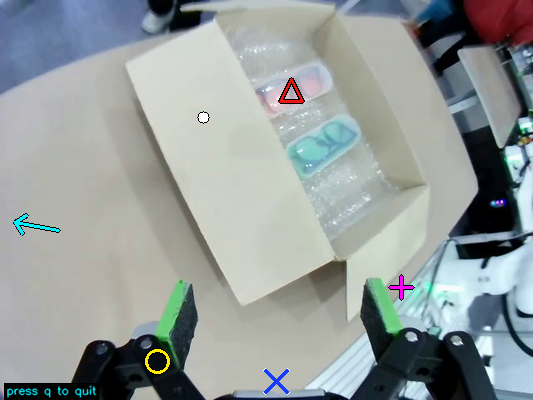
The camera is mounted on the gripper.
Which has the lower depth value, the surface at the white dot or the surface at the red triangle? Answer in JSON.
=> {"estimate": "surface at the white dot"}
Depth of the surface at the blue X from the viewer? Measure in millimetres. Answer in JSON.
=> {"estimate_mm": 400}
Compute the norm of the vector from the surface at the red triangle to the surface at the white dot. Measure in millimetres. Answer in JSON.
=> {"estimate_mm": 182}
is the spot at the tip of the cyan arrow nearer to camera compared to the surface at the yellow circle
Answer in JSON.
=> {"estimate": false}
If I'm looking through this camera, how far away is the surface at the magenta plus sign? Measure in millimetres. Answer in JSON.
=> {"estimate_mm": 553}
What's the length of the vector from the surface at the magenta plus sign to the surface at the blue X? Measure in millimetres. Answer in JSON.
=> {"estimate_mm": 315}
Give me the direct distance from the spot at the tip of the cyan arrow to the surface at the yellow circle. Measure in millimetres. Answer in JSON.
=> {"estimate_mm": 334}
